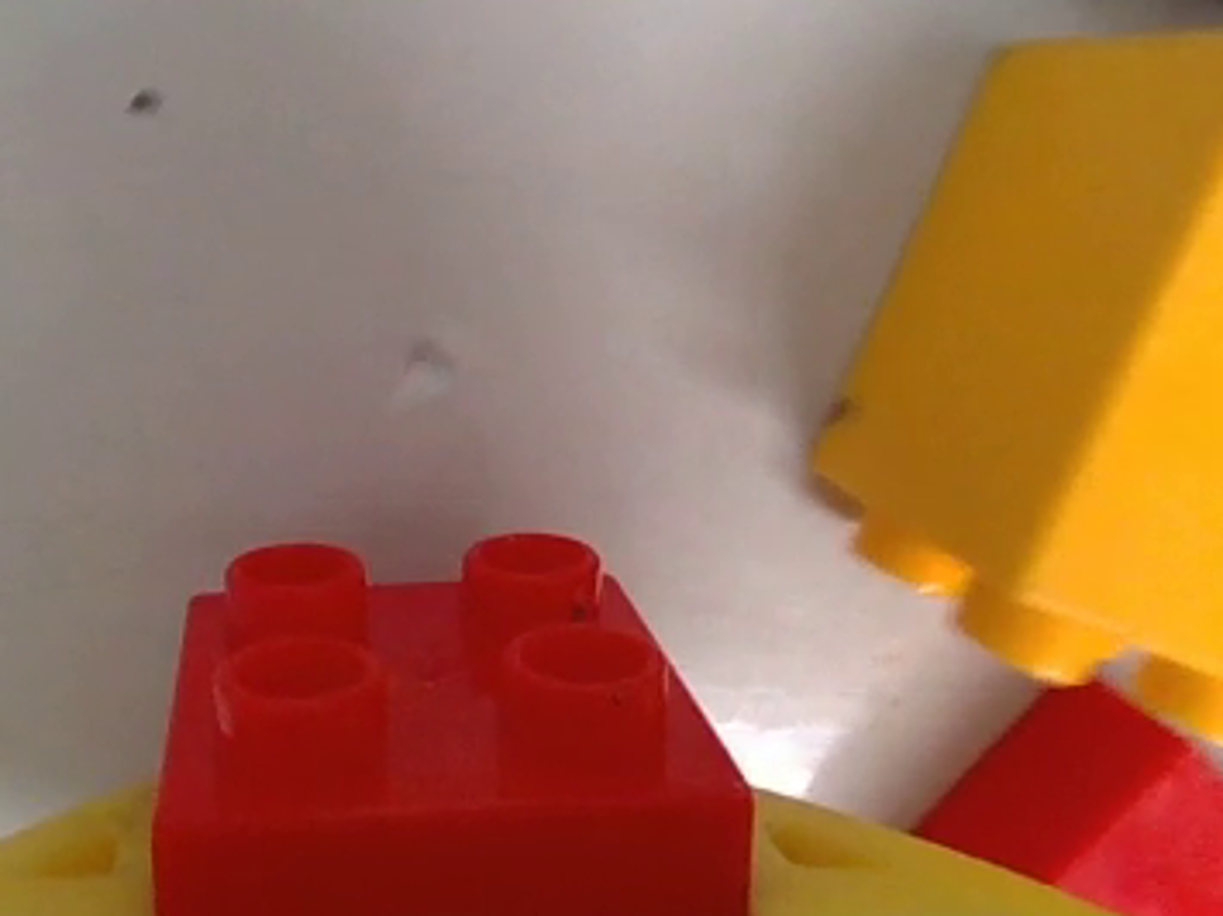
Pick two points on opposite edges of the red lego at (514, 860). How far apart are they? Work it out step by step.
Actual size ≈ 3.0 cm
Edge pixels: (156, 860), (749, 860)
Apparent size = 749 − 156 = 593 px
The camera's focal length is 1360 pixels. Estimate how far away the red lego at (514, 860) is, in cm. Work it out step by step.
Depth = focal length × actual size / apparent size = 1360 × 3.0 / 593 = 6.9 cm
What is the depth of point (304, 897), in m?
0.069
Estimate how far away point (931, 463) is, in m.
0.097
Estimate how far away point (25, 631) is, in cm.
10.7
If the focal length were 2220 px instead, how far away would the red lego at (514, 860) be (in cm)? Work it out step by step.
Depth = focal length × actual size / apparent size = 2220 × 3.0 / 593 = 11.2 cm
